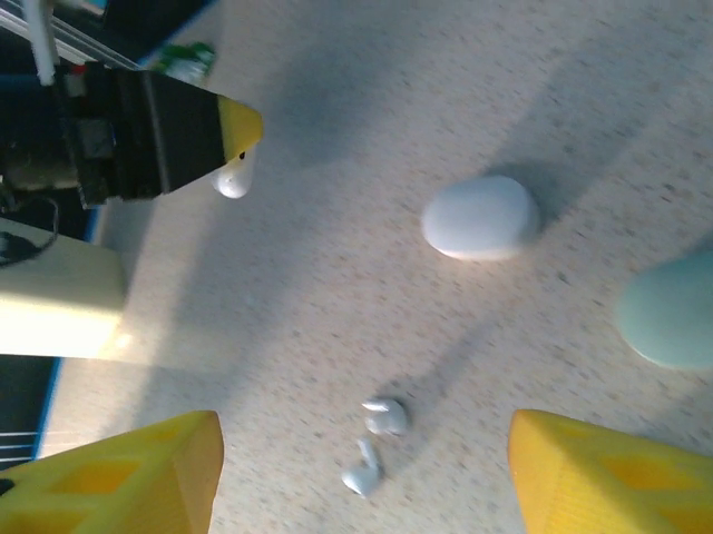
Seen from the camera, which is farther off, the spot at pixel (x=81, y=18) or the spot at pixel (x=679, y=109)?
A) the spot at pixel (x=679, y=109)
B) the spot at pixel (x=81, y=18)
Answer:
B)
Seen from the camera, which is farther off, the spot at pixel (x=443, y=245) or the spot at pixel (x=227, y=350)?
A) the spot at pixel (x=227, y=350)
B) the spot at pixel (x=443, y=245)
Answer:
A)
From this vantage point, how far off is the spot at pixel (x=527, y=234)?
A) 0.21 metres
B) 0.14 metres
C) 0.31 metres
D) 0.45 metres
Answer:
A)
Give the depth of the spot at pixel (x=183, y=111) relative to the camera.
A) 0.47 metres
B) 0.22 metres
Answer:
B)
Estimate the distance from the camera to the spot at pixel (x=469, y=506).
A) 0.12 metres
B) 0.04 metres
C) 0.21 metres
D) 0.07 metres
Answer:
C)
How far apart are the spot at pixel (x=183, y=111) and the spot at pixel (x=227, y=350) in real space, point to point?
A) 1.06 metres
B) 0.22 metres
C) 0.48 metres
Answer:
B)
